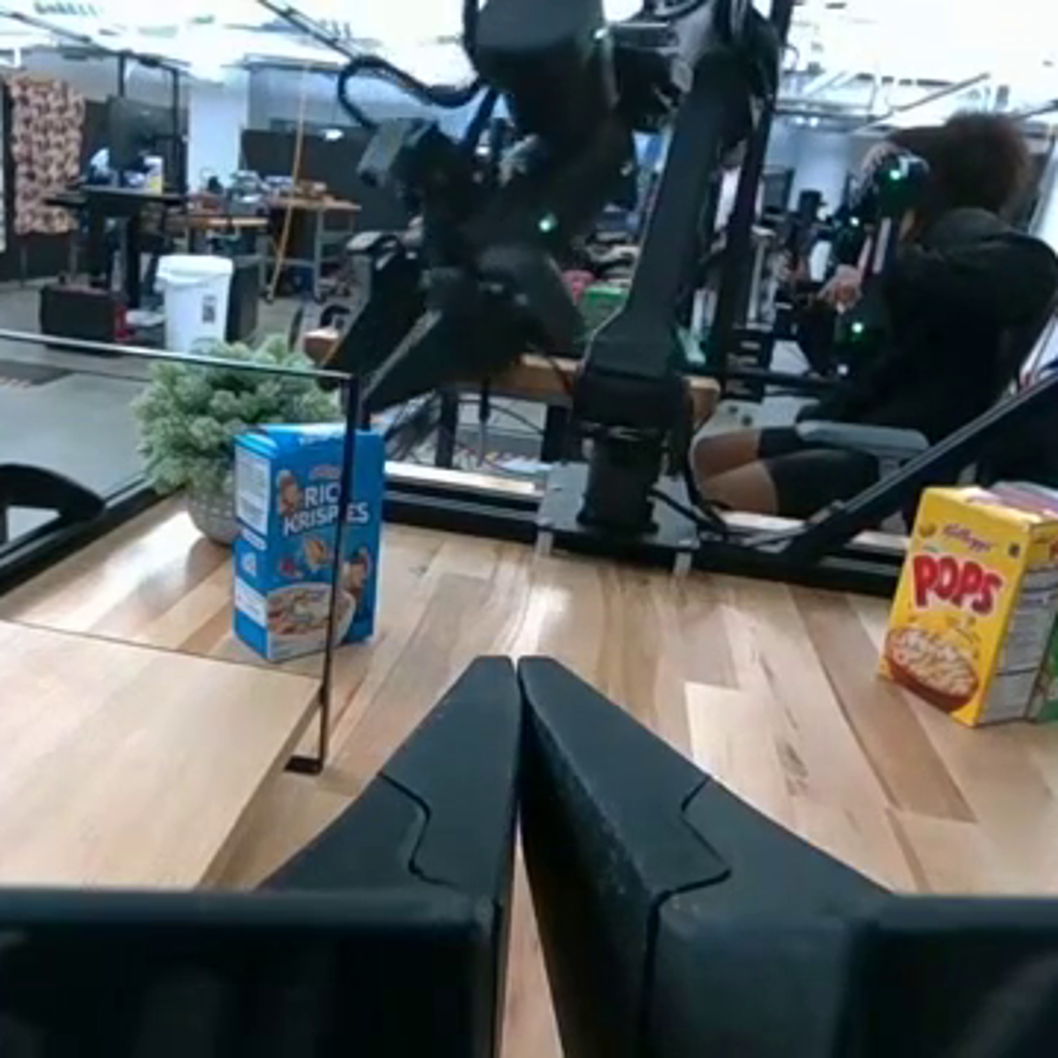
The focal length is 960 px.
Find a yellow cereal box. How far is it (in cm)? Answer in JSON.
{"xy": [991, 548], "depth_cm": 52.7}
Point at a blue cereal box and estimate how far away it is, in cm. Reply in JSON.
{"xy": [286, 456], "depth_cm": 50.5}
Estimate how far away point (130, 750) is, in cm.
36.1
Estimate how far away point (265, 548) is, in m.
0.52
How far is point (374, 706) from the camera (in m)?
0.50
